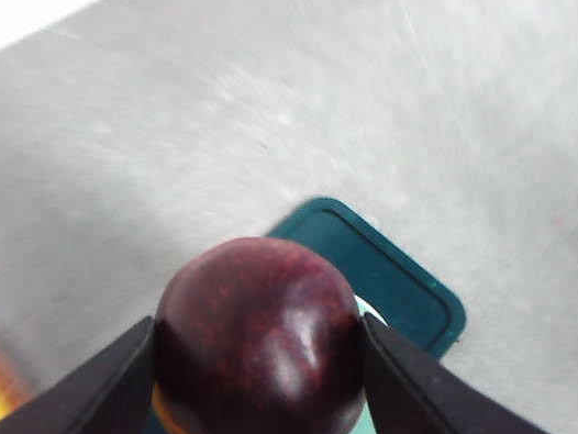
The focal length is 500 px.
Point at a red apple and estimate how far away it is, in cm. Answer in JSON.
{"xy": [257, 390], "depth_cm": 10.4}
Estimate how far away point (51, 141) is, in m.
0.47
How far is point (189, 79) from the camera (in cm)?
52.2
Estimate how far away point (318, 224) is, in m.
0.43
